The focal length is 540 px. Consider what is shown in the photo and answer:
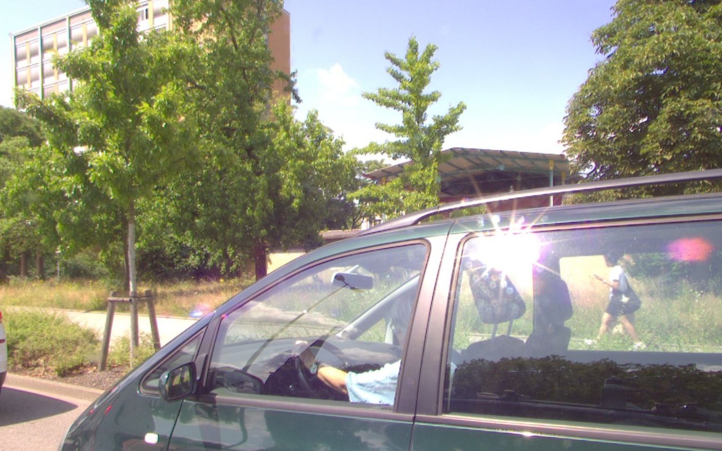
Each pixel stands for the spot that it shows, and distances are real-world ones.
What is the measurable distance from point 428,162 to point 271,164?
24.8ft

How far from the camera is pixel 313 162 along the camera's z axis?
18562 mm

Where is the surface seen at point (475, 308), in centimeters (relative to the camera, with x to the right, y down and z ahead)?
(35, 24, 163)

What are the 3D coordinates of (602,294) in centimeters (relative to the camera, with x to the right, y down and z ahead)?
(66, 18, 145)

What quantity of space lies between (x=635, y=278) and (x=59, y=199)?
2048cm

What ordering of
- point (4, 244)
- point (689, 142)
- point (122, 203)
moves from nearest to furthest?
point (122, 203), point (689, 142), point (4, 244)

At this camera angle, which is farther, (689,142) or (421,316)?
(689,142)

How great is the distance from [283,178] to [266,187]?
2.51 feet

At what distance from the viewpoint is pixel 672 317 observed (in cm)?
141

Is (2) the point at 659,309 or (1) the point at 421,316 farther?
(1) the point at 421,316

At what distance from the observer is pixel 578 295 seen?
1.44 metres

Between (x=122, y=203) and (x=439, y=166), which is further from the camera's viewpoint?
(x=439, y=166)

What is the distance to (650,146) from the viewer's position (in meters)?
12.9

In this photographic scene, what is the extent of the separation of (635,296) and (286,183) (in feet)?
59.8

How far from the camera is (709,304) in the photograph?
4.17 ft

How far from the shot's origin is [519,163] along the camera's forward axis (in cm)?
4524

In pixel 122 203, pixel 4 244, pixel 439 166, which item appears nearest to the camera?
pixel 122 203

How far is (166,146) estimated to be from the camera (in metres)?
7.61

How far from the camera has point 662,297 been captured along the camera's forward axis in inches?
51.7

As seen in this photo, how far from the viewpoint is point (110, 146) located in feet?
25.7

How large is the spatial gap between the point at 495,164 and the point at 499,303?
48.2 metres

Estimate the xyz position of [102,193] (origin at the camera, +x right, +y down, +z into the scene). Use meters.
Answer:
(-3.64, -0.43, 7.74)

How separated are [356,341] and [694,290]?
7.44 feet
